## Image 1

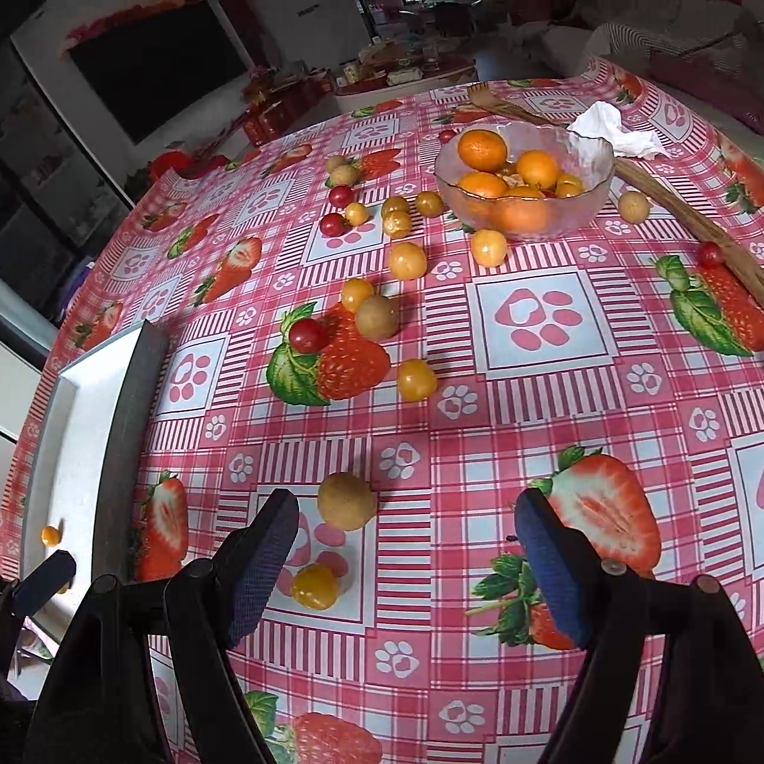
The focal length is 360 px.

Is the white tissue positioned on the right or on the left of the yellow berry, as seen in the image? right
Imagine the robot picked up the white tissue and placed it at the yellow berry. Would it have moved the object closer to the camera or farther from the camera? closer
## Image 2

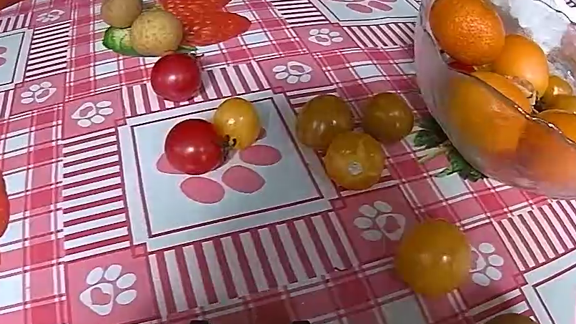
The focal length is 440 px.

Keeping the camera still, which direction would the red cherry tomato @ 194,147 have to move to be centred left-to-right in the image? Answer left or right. right
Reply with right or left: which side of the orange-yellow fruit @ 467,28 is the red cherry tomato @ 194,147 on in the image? left
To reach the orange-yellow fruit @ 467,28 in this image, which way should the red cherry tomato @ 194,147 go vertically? up
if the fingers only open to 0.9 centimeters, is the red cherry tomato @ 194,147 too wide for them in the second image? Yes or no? yes
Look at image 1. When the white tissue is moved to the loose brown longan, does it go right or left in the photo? left
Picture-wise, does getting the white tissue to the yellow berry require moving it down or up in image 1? down
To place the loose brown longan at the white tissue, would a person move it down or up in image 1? up
